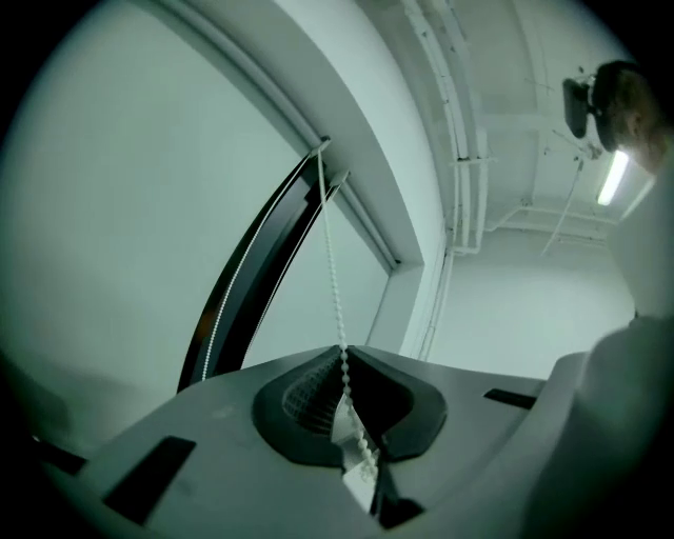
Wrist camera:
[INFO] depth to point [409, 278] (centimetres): 97
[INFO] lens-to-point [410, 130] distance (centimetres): 66
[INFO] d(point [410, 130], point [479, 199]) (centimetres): 120
